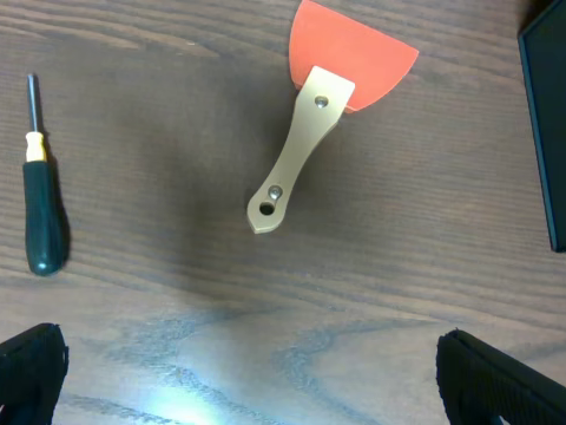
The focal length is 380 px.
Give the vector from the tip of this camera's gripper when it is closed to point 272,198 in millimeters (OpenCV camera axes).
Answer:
(1, -43, 164)

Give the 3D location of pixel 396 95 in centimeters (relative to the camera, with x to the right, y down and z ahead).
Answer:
(8.7, -9.1, 30.2)

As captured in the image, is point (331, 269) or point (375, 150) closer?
point (331, 269)

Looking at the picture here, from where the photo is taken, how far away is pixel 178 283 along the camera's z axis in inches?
9.91

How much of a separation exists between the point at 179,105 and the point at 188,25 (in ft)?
0.231

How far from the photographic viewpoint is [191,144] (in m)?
0.275

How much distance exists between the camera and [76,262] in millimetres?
247

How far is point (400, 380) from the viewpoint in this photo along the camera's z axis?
25.4 centimetres

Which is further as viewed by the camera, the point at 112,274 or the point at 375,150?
the point at 375,150

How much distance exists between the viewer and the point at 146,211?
260 mm

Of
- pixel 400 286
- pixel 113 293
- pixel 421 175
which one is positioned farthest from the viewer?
pixel 421 175

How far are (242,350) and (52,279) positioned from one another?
0.442 feet

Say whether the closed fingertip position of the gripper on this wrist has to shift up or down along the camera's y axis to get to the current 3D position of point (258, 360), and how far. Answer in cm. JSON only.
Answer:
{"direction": "down", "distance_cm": 6.2}

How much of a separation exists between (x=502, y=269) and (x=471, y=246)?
0.088 ft

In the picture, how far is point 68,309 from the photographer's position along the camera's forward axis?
24.0cm

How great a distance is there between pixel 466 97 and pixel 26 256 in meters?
0.343

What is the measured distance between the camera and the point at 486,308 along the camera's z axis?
0.271 meters

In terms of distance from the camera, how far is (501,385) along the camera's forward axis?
0.244ft

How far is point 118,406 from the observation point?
0.231 m

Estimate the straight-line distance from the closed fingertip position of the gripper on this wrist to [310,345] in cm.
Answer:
16.8

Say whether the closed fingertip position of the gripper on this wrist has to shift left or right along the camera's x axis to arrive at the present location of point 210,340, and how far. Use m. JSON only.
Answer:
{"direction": "left", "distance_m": 0.039}

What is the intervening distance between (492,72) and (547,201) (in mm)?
110

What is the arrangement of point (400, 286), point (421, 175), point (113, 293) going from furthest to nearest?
point (421, 175), point (400, 286), point (113, 293)

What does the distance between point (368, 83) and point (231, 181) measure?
125 mm

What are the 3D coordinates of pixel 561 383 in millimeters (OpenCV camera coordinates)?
(184, 113, 265)

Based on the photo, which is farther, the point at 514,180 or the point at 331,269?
the point at 514,180

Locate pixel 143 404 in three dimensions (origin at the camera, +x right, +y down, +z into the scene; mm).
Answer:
(-88, 120, 233)
